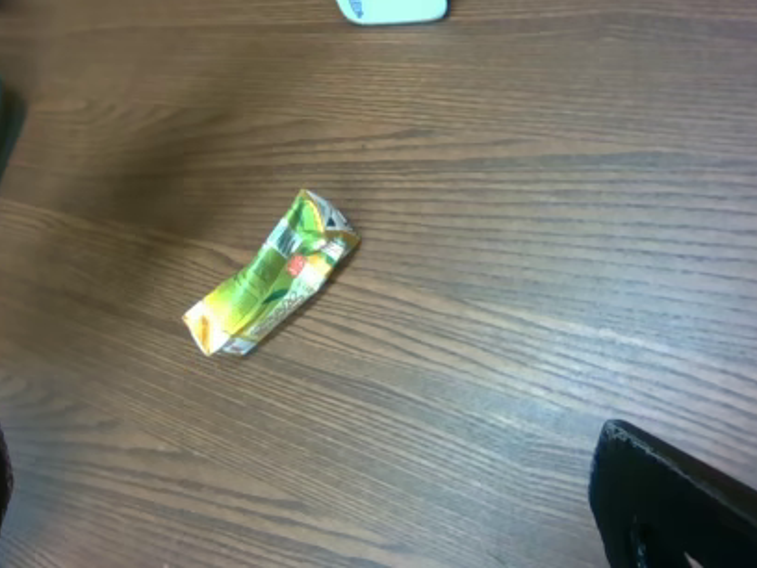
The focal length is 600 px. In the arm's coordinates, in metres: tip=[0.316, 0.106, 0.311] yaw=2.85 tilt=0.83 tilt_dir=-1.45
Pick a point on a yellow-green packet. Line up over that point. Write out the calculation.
Yellow-green packet: pixel (247, 307)
Spot straight below the gripper: (507, 433)
Error right in the picture ~ -0.159 m
Error up in the picture ~ 0.082 m
Picture right, in the arm's axes = (cos(yaw), sin(yaw)) = (cos(2.85), sin(2.85)) = (-0.958, 0.287)
Picture up, in the arm's axes = (-sin(yaw), cos(yaw)) = (-0.287, -0.958)
Move = error right * picture right + error up * picture up = -0.159 * (-0.958, 0.287) + 0.082 * (-0.287, -0.958) = (0.129, -0.124) m
Goal = tip + move = (0.316, 0.106) + (0.129, -0.124) = (0.445, -0.018) m
Length of the move = sqrt(0.129**2 + (-0.124)**2) = 0.179 m
Already lined up (within 0.02 m)? 0.179 >= 0.02, so no
